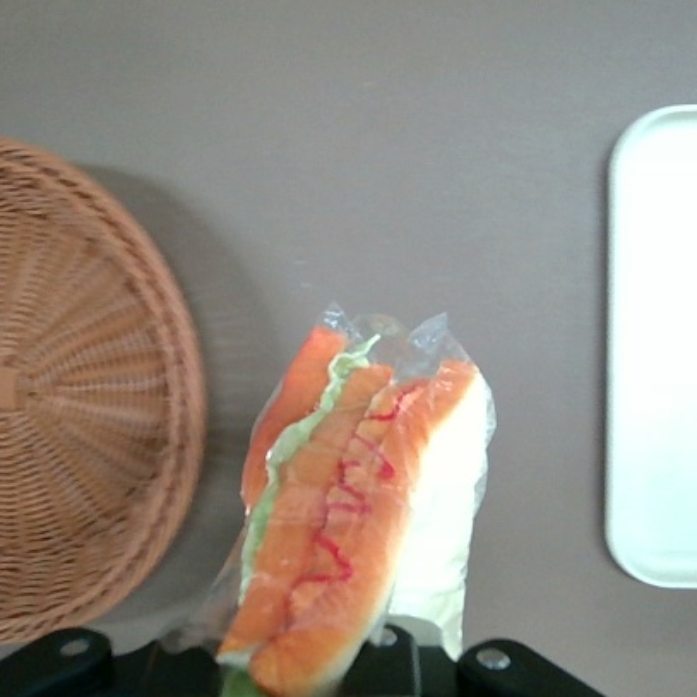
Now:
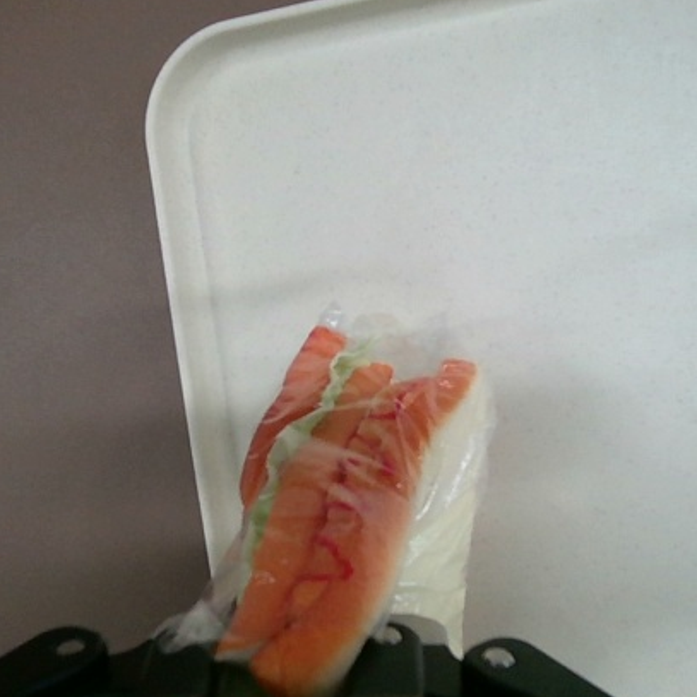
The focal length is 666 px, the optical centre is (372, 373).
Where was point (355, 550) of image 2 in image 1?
moved
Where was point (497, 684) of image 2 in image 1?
on the gripper
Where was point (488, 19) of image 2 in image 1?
out of view
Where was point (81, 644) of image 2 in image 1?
on the gripper
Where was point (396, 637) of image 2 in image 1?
on the gripper
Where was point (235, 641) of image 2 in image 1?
on the gripper
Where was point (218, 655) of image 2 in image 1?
on the gripper
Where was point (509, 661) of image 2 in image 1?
on the gripper
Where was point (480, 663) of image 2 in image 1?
on the gripper
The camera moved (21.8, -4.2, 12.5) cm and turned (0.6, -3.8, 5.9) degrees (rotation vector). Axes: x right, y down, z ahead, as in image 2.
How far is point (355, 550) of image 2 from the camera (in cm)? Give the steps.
Same point in image 1: it moved, so can't triangulate
Estimated depth ≈ 12.3 cm
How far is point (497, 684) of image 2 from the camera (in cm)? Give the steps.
Same point in image 1: it moves with the camera, so can't triangulate
Estimated depth ≈ 10.3 cm
